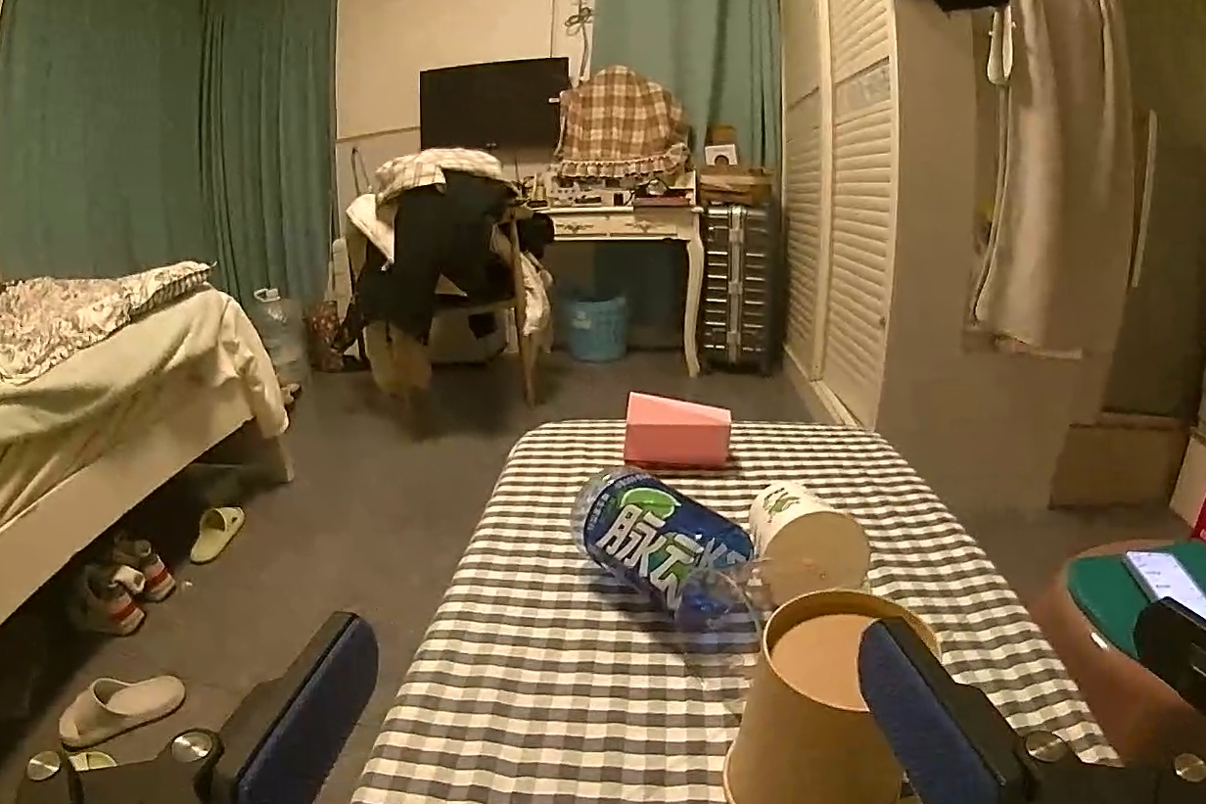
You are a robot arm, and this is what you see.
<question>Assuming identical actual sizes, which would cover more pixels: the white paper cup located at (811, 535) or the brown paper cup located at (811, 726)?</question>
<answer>the brown paper cup</answer>
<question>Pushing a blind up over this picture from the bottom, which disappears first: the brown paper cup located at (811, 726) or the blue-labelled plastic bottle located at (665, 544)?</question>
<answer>the brown paper cup</answer>
